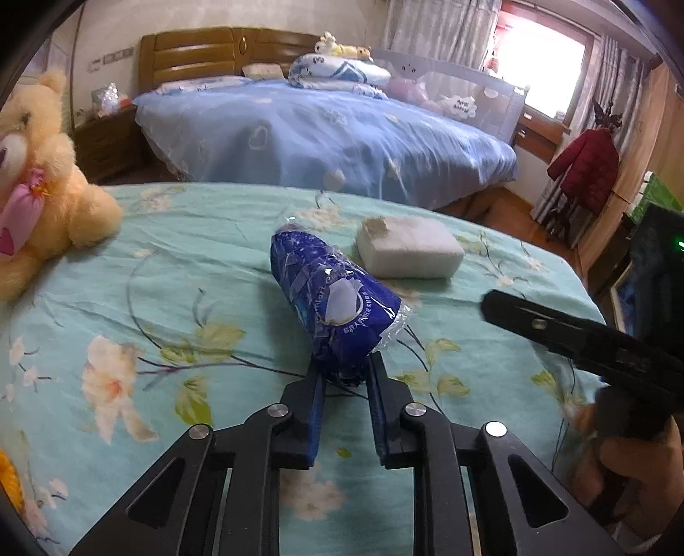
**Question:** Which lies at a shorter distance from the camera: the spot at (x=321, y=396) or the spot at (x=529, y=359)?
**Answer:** The spot at (x=321, y=396).

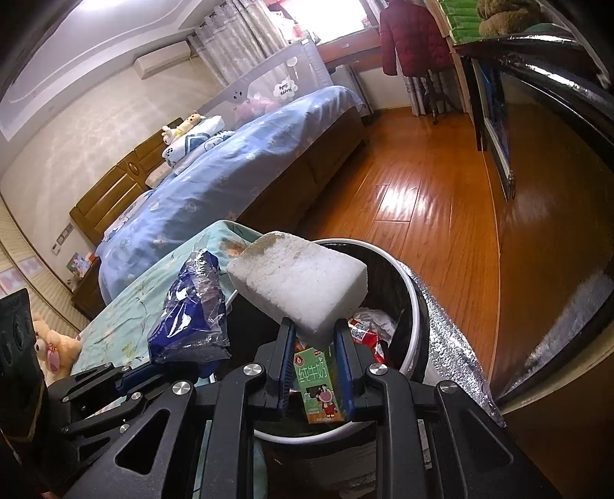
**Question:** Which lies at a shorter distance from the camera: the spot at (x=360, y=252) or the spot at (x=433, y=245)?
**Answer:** The spot at (x=360, y=252).

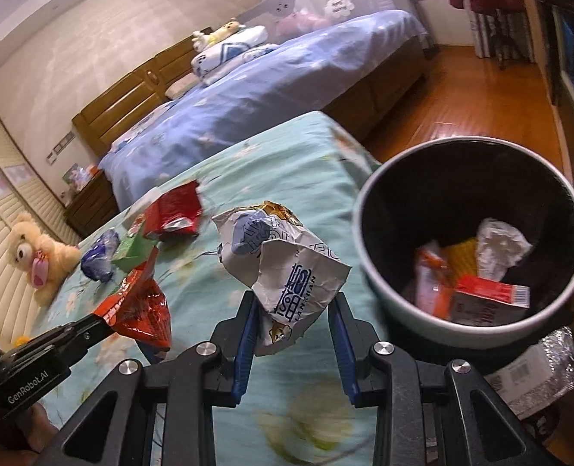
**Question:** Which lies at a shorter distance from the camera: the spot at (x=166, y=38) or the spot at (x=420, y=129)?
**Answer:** The spot at (x=420, y=129).

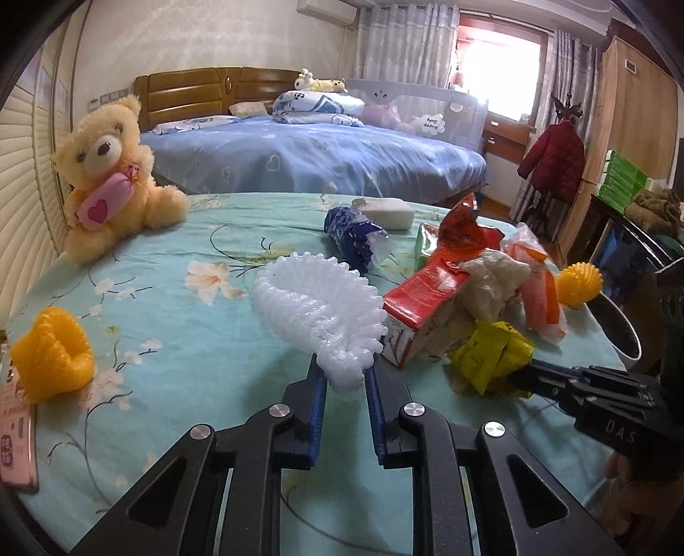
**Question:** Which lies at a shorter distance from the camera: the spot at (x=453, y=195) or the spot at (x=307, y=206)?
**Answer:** The spot at (x=307, y=206).

